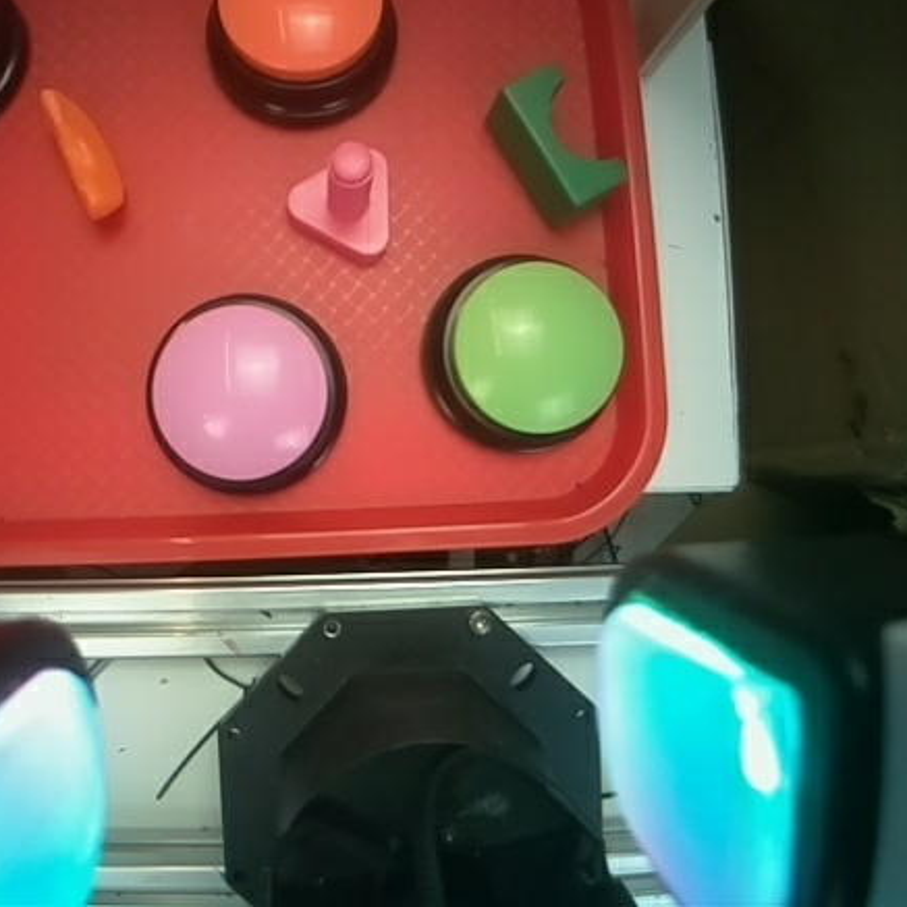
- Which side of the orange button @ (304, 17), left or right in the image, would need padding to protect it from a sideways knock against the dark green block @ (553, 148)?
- right
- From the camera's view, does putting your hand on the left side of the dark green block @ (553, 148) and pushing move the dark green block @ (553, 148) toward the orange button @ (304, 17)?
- no
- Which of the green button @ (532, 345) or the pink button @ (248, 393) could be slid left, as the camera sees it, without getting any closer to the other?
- the pink button
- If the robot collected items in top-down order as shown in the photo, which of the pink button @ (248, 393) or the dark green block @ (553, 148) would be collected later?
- the pink button
